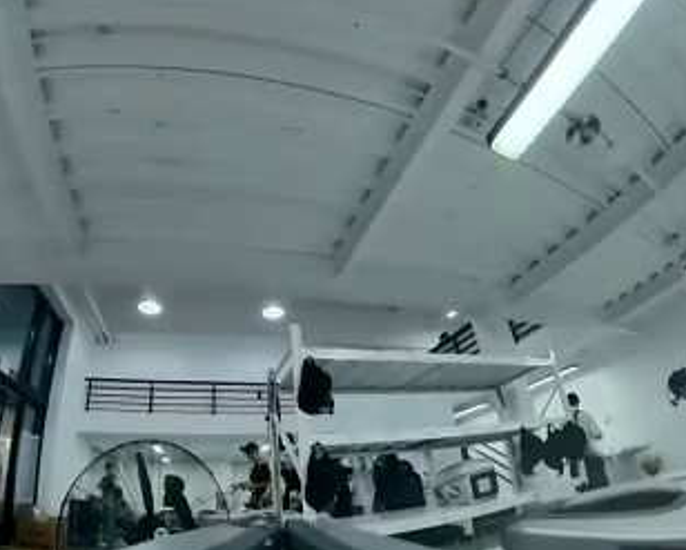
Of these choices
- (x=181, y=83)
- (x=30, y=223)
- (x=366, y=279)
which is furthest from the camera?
(x=366, y=279)

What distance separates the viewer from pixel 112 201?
1.85 m

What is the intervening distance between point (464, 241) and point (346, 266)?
1.01 m

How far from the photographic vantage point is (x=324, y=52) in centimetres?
148.6

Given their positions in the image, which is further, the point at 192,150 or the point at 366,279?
the point at 366,279

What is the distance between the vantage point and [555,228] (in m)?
2.79

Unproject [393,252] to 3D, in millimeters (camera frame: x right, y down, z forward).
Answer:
(399, -182, 2771)

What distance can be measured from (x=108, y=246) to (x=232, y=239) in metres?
0.89

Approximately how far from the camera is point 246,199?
209.9 cm

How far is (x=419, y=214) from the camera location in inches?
96.94

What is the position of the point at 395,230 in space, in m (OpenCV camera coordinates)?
(0.385, -0.332, 2.568)

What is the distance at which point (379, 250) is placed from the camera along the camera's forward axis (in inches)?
107.30

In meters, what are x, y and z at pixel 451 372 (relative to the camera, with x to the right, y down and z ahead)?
(0.711, 0.604, 2.103)

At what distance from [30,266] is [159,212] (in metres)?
1.03

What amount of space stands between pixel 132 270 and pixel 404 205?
74.73 inches

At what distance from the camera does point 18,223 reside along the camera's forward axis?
1687 mm

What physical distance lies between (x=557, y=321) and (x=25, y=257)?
16.900 ft

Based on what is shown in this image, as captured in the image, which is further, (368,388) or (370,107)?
(368,388)

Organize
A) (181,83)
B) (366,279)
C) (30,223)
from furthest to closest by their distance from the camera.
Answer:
(366,279)
(30,223)
(181,83)

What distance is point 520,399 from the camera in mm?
2527

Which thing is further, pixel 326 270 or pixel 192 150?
pixel 326 270

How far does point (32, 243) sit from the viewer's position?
1.82m

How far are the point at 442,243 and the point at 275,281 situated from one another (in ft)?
4.47
